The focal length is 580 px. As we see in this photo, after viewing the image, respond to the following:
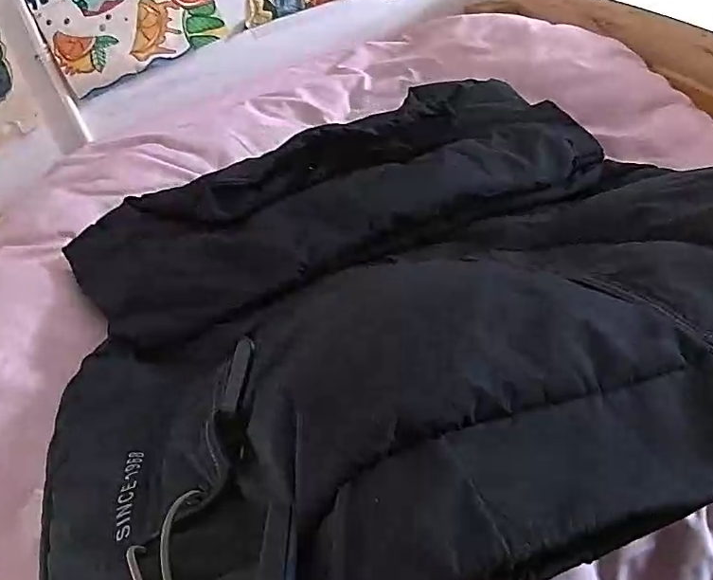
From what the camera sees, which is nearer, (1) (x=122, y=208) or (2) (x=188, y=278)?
(2) (x=188, y=278)

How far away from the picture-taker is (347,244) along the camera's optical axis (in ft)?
1.423

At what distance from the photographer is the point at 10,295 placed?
21.25 inches

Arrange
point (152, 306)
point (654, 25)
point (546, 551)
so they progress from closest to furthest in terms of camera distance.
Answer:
point (546, 551) → point (152, 306) → point (654, 25)

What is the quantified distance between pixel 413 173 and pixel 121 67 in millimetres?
581

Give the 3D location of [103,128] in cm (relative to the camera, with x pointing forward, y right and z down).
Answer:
(85.4, -39.5, -26.9)

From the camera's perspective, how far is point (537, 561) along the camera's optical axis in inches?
3.32

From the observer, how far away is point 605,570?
0.260m

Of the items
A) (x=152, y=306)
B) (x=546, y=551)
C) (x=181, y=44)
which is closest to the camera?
(x=546, y=551)

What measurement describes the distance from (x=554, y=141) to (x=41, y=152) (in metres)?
0.759

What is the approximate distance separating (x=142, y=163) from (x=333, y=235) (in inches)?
15.14

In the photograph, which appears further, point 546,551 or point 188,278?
point 188,278

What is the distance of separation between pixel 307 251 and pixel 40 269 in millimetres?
341

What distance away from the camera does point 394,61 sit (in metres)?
0.832

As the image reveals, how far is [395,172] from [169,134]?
41.1cm

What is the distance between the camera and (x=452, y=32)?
82.5 centimetres

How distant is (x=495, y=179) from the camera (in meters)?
0.456

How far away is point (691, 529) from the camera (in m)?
0.266

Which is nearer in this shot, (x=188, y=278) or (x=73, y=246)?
(x=188, y=278)

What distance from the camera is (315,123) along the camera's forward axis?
0.765 meters

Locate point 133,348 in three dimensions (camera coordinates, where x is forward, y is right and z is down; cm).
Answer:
(40.0, -16.0, 3.9)

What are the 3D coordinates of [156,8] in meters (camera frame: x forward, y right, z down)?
(0.782, -0.290, -0.437)

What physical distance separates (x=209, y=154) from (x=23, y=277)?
0.276 m
